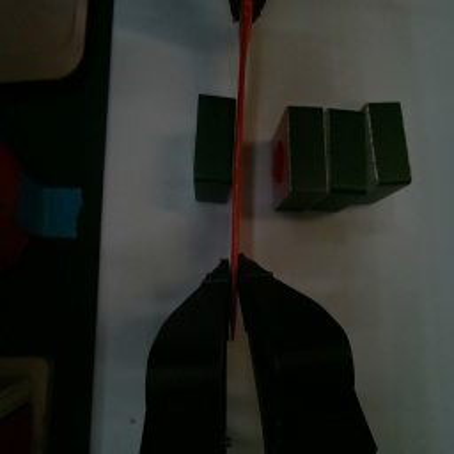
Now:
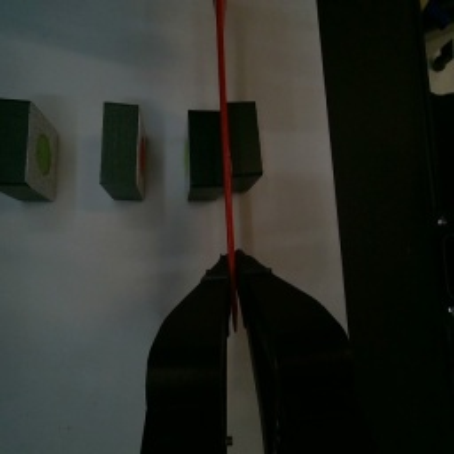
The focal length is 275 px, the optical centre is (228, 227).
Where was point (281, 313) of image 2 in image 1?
on the gripper
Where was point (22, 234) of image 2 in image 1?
[149, 236]
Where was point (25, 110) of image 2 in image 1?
moved
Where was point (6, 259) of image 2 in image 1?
[133, 261]
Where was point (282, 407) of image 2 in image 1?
on the gripper
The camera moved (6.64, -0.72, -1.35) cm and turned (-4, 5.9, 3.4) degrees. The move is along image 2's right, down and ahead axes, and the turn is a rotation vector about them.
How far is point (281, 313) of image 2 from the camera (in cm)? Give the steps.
Same point in image 1: it moves with the camera, so can't triangulate
Depth ≈ 8.6 cm
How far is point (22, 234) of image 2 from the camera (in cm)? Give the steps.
Same point in image 1: (149, 236)
Lens distortion: small
Without the rotation = (149, 236) rotated by (4, -5.9, -3.4) degrees = (117, 222)
Disparity in x = 117 − 22 = 95 px
Pixels from centre = 117 − 228 = -111 px
Depth = (focal length × move right − pixels from centre × move ahead) ÷ disparity = (275 × 6.64 − (-111) × (-1.35)) ÷ 95 = (1826 − 149.85) ÷ 95 = 1676.15 ÷ 95 = 17.6 cm
